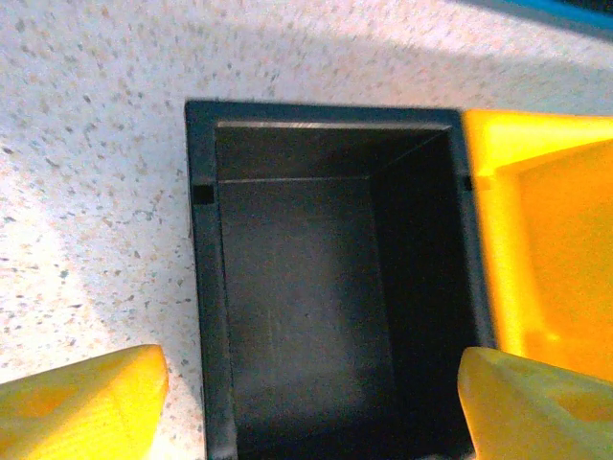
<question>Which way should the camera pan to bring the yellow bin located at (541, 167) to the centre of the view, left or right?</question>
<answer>right</answer>
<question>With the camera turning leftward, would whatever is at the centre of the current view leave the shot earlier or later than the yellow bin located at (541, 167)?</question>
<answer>later</answer>
